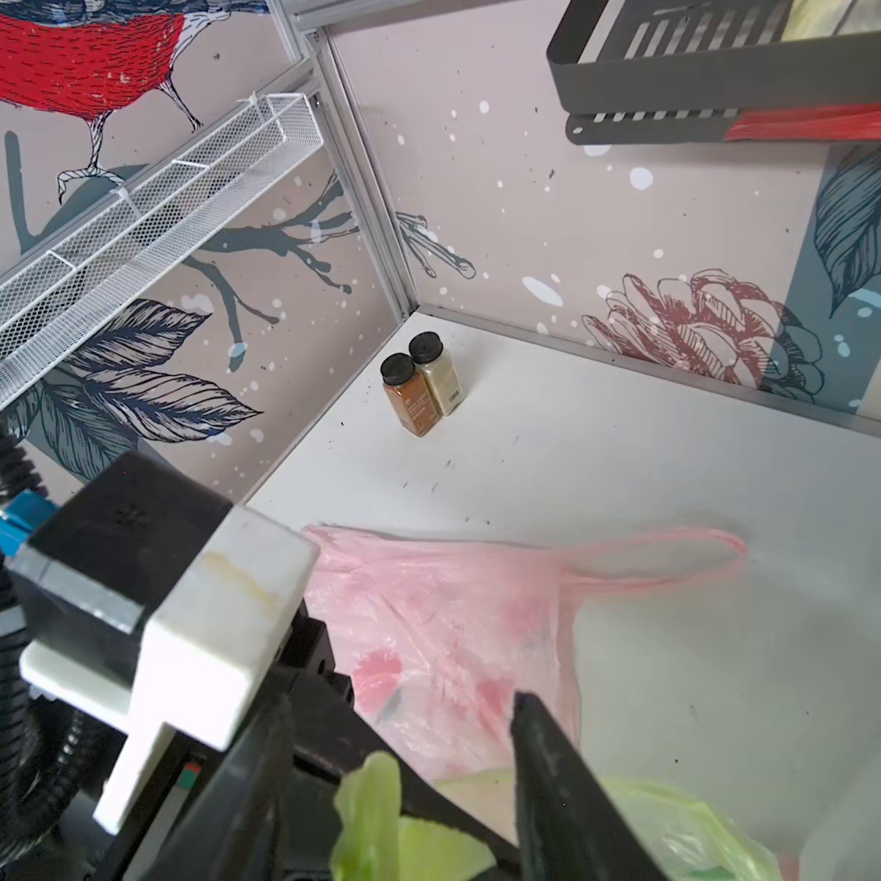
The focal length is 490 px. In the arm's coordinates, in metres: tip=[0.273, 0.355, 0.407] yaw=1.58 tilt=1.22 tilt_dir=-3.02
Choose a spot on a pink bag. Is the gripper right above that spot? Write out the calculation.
Pink bag: pixel (452, 610)
Spot straight below the gripper: (558, 869)
Gap right in the image ≈ -0.066 m
Gap up in the image ≈ 0.198 m
Image right, in the arm's axes = (cos(yaw), sin(yaw)) = (cos(1.58), sin(1.58)) = (-0.009, 1.000)
Image up, in the arm's axes = (-sin(yaw), cos(yaw)) = (-1.000, -0.009)
Move = gap right × image right + gap up × image up = -0.066 × (-0.009, 1.000) + 0.198 × (-1.000, -0.009) = (-0.197, -0.068) m
New position = tip + move = (0.273, 0.355) + (-0.197, -0.068) = (0.076, 0.287) m
Length of the move = √((-0.197)² + (-0.068)²) = 0.208 m
Lined up (within 0.02 m)? 0.208 ≥ 0.02, so no
